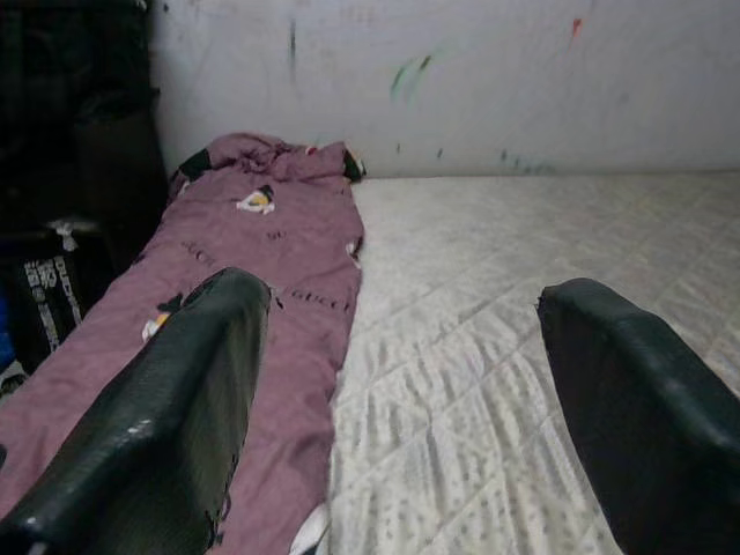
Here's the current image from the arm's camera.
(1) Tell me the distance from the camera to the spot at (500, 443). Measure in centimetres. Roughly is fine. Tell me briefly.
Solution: About 52 cm.
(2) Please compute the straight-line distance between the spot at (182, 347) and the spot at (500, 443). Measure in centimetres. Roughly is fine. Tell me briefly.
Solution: About 52 cm, straight-line.
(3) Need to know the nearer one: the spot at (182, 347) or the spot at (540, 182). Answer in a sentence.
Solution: The spot at (182, 347) sits closer.
